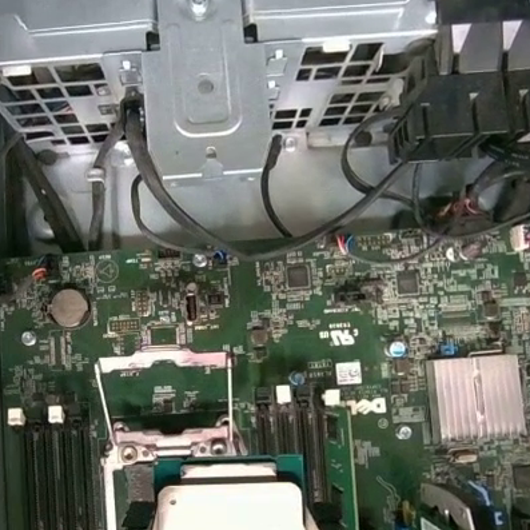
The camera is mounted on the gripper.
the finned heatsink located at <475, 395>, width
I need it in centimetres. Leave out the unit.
5
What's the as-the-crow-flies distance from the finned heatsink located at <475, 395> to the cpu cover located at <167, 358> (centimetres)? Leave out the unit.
16
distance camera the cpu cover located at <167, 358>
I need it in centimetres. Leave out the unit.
28
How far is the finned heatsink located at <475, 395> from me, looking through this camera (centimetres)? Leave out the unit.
27
